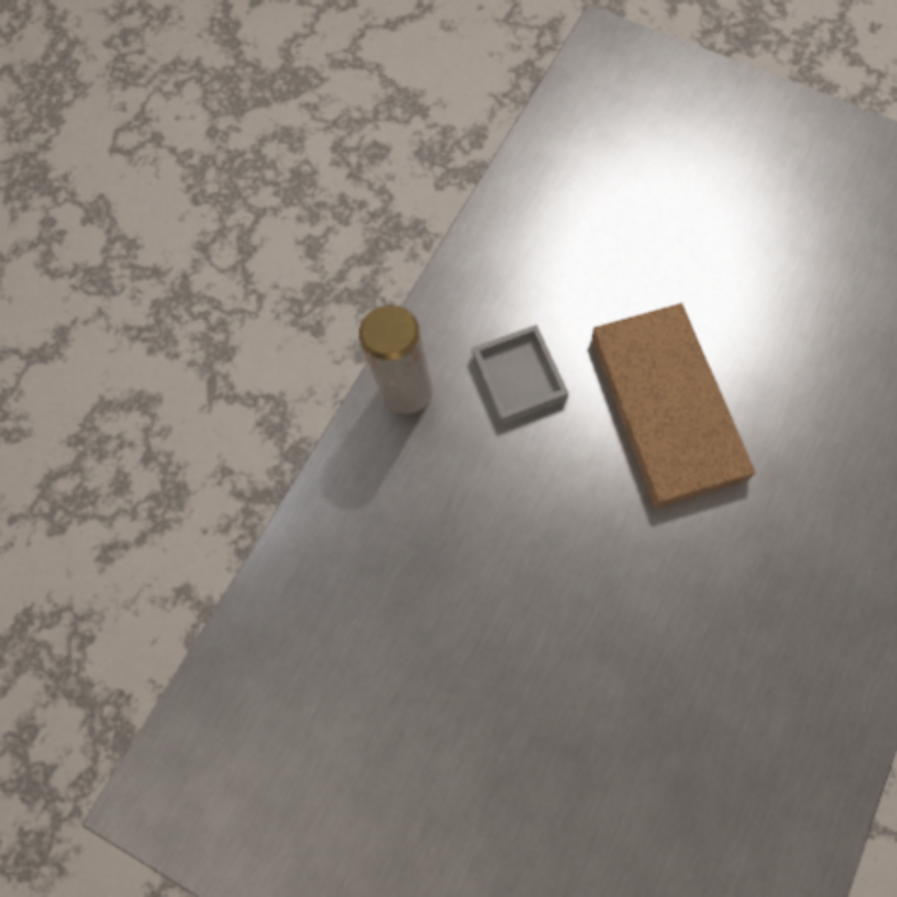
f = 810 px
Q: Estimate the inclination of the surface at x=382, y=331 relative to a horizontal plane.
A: approximately 0 degrees
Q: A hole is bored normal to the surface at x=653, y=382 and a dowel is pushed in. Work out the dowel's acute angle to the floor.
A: approximately 90 degrees
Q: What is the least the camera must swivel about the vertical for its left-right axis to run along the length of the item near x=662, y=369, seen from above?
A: approximately 74 degrees
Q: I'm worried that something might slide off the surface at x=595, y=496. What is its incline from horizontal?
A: approximately 0 degrees
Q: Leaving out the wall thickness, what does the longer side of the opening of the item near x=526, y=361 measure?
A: approximately 0.070 m
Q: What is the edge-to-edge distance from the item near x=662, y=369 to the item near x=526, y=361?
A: approximately 0.044 m
